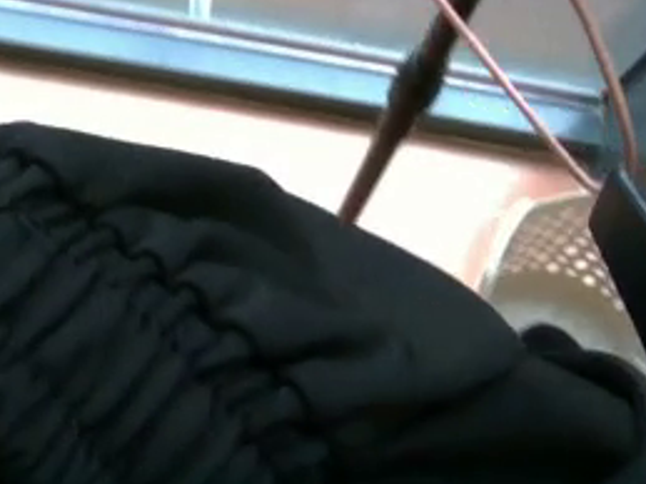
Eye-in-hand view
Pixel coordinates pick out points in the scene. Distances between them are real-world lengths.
distance from pixel (305, 71) to pixel (61, 1) is roughly 0.44m
The distance between the lens and pixel (108, 66) is 1.35m.
The estimated distance from pixel (78, 31) to pixel (525, 163) is 0.82m.
Pixel (487, 215) appears at a camera distance of 1.44m.
Pixel (61, 1) has a depth from the camera of 1.35m.
From the viewpoint of this photo, pixel (305, 71) is 1.41m away.
Measured from the camera, pixel (525, 163) is 1.49m away.
